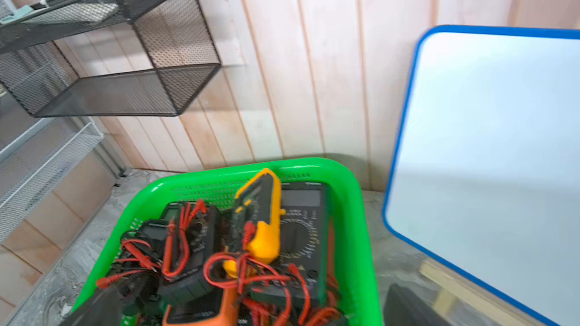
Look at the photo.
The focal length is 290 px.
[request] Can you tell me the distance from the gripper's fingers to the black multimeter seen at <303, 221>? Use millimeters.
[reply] roughly 281mm
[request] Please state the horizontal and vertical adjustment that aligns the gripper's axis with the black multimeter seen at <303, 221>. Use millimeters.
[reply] right 59mm / down 160mm
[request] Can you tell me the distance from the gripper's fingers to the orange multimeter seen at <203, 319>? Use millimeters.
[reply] roughly 252mm
